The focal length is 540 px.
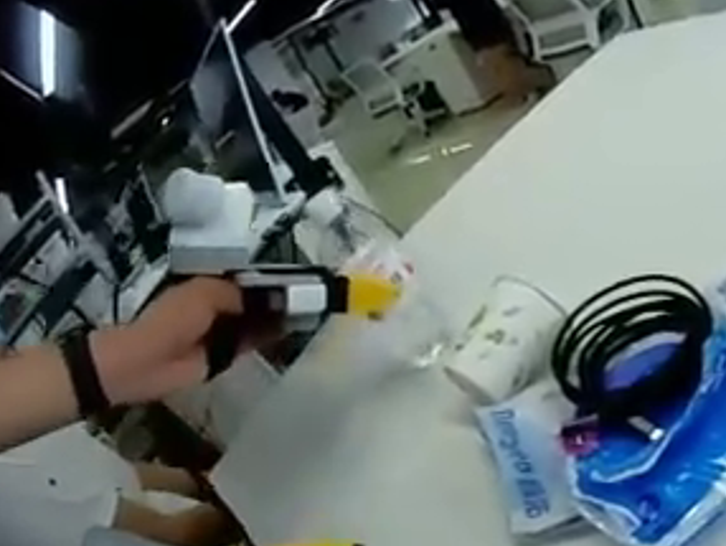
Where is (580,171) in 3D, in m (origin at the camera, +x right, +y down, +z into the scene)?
(0.253, -0.125, 0.595)

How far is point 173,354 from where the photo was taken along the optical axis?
36.9 cm

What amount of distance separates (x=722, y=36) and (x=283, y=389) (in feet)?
2.934

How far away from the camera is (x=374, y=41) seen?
16.771 feet

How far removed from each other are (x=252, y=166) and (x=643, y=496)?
61.5cm

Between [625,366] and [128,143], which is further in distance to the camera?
[128,143]

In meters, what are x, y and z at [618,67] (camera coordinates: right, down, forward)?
(0.441, -0.393, 0.860)

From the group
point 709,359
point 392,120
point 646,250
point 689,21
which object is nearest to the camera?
point 709,359

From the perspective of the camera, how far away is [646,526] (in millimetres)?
203

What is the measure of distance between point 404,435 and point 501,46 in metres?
3.765

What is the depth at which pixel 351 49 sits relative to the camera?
5.174 metres

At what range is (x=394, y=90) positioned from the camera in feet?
15.776

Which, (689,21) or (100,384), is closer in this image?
(100,384)

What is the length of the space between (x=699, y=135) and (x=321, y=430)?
0.509 meters

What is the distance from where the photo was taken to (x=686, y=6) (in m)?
3.802

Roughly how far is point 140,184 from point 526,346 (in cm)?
137.1

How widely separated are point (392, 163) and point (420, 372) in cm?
420.8

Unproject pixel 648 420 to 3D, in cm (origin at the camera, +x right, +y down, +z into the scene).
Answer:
(15.0, 8.0, 25.1)

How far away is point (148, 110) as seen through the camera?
5.158 meters

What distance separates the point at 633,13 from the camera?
313.9cm

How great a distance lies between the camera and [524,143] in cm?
78.5

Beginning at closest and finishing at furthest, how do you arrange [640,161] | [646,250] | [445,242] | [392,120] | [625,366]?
1. [625,366]
2. [646,250]
3. [640,161]
4. [445,242]
5. [392,120]

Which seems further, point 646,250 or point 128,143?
point 128,143
